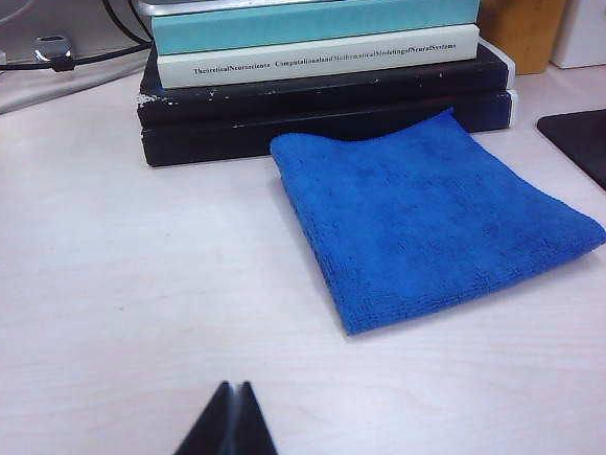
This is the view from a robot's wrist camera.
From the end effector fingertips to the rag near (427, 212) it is 0.226 meters.
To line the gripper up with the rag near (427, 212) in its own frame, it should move 0.098 meters right and 0.078 meters down.
